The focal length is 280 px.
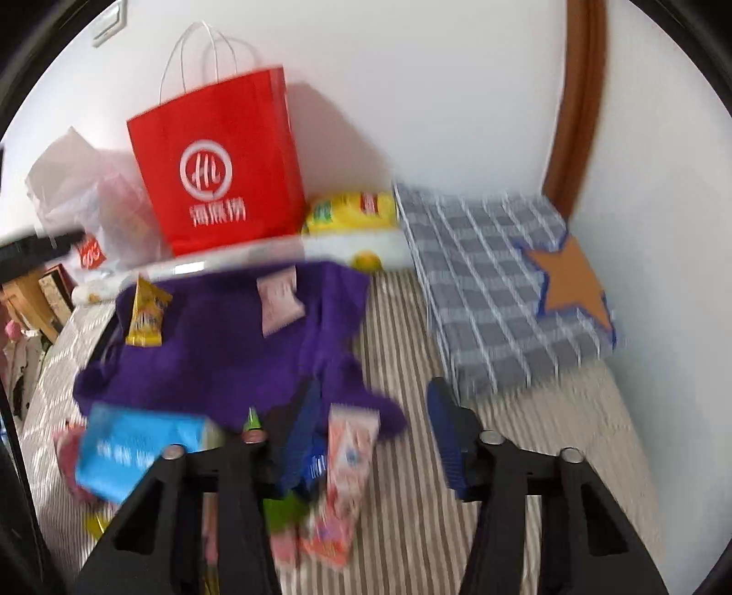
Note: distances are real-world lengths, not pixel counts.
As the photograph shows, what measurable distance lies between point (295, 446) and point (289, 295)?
244 millimetres

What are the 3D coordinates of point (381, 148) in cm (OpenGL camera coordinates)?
(1.7, 25.7, -39.4)

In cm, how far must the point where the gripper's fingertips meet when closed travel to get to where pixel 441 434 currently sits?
4.7

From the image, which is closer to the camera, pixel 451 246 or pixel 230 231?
pixel 451 246

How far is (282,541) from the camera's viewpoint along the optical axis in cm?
14.2

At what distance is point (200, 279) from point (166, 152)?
18.7 cm

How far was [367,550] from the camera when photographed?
151 millimetres

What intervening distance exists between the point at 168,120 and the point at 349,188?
0.31 m

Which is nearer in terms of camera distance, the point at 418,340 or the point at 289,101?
the point at 418,340

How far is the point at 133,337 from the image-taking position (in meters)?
0.27

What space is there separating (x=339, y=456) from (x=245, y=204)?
1.061 feet

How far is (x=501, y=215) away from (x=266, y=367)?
37.2 centimetres

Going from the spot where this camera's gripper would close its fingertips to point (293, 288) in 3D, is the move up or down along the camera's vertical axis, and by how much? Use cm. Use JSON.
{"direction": "up", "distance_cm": 6.4}

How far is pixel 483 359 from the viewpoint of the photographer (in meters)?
0.24

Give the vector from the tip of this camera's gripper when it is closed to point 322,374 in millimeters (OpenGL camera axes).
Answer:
(-41, -14, -93)

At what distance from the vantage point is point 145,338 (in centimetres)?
26.8

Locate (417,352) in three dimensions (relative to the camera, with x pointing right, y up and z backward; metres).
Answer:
(0.047, -0.041, -0.281)

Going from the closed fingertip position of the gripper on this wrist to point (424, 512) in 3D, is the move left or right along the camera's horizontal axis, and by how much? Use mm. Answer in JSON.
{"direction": "right", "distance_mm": 39}

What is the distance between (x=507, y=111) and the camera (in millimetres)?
337

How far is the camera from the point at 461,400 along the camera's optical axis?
224 mm

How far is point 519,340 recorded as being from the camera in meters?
0.25

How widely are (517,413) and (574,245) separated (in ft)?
0.88

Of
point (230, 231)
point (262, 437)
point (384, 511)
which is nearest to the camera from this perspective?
point (262, 437)

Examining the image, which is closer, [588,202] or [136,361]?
[136,361]

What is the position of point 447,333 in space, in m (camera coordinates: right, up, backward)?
(0.069, -0.020, -0.252)

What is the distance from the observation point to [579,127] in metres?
0.30

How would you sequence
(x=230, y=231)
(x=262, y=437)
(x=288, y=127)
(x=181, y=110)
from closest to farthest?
(x=262, y=437) < (x=181, y=110) < (x=288, y=127) < (x=230, y=231)
